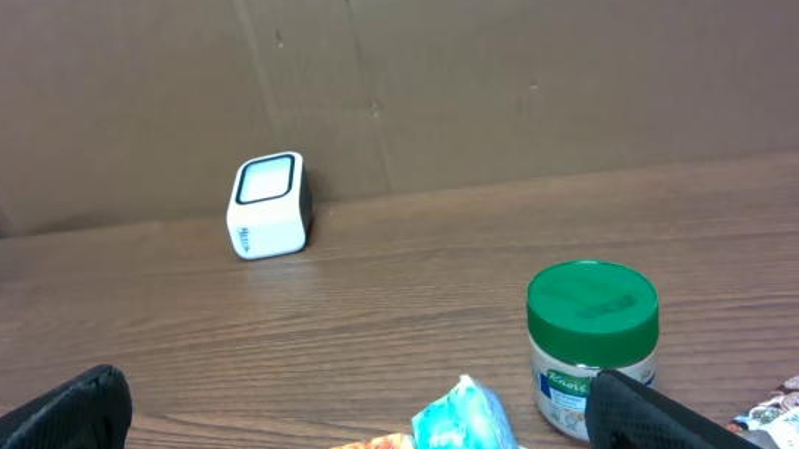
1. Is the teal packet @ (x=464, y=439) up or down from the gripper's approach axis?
It's down.
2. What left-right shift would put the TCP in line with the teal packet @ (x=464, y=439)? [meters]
Should be 0.052 meters to the right.
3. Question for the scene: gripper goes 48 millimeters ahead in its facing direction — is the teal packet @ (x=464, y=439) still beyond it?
yes
